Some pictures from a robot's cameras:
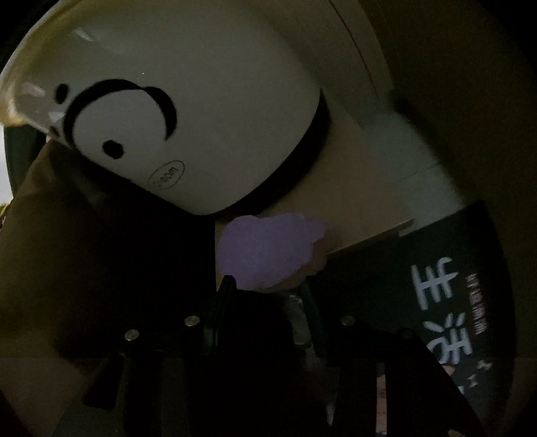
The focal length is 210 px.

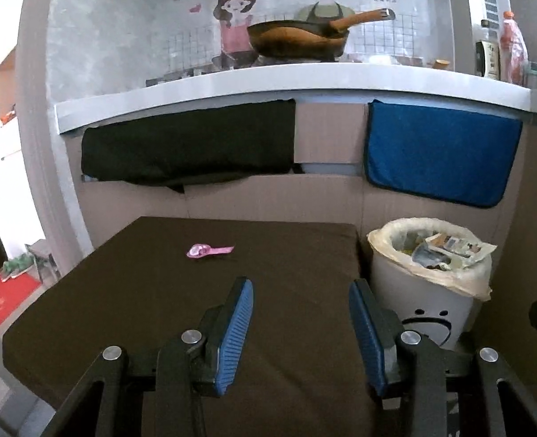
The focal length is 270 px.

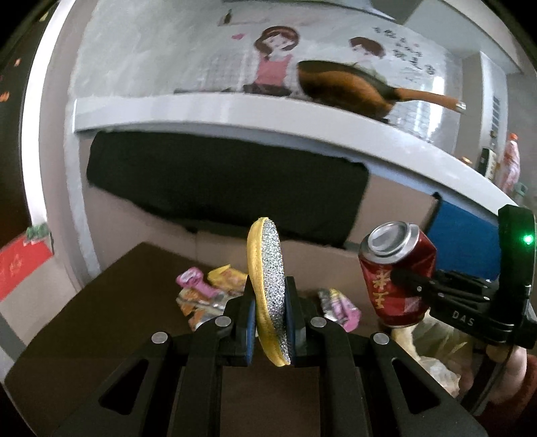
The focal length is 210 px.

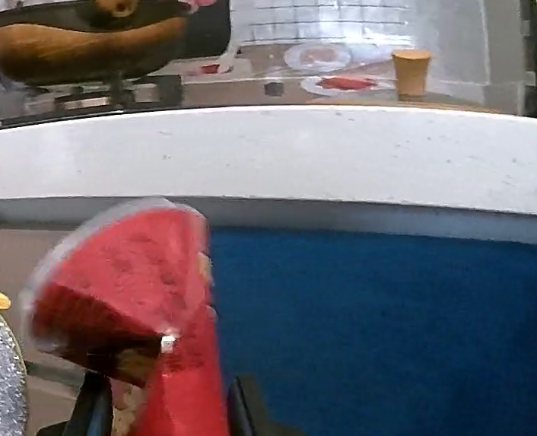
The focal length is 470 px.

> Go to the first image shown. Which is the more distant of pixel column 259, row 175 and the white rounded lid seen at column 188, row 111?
pixel column 259, row 175
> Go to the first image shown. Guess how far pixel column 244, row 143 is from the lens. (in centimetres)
15.0
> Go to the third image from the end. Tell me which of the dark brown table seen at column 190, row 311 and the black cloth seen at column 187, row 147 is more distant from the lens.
black cloth
